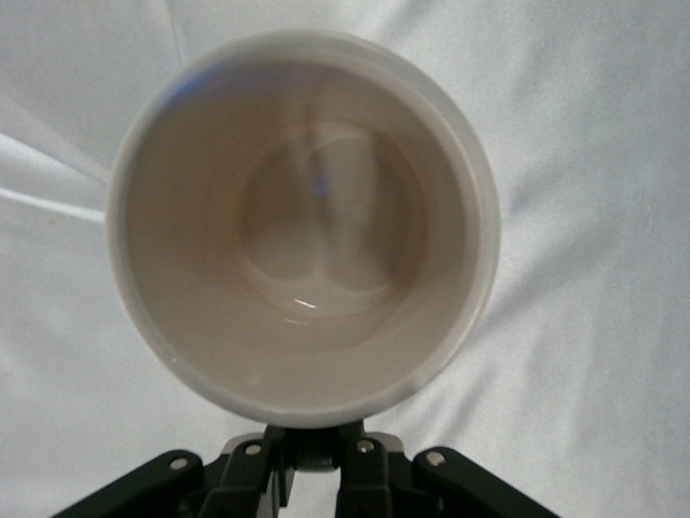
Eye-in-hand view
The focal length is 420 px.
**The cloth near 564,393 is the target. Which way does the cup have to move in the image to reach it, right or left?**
Right

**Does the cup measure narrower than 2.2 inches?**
No

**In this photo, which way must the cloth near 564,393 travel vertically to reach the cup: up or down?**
Up

